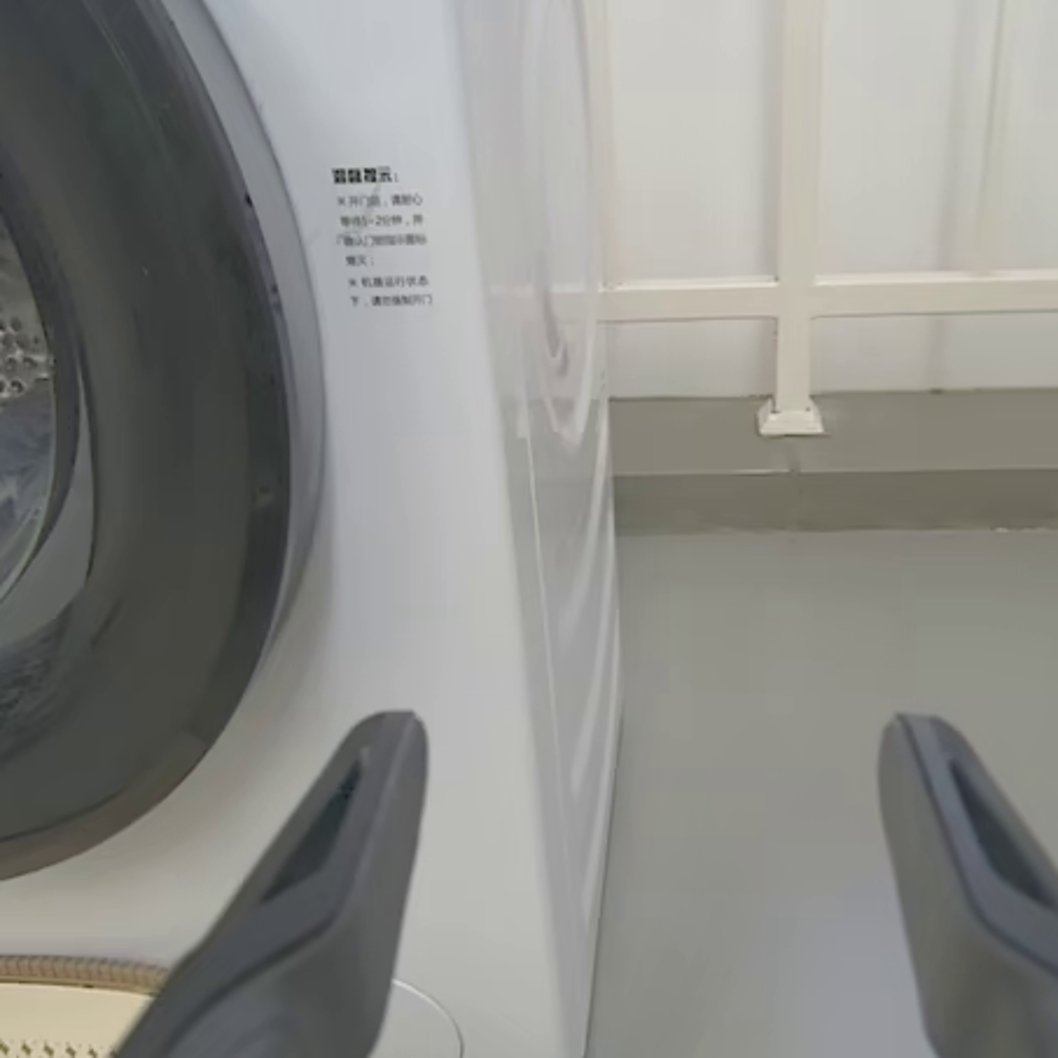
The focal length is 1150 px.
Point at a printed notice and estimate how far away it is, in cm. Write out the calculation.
Position in the image: (384, 216)
Edge pixels: (378, 167), (389, 309)
Apparent size = √((389 − 378)² + (309 − 167)²) = 142 px
True size ≈ 4.5 cm
Distance = focal length × true size ÷ apparent size = 1150 × 4.5 ÷ 142 = 36.4 cm
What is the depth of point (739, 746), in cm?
87.3
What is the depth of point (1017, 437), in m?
1.206
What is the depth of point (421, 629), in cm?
43.9
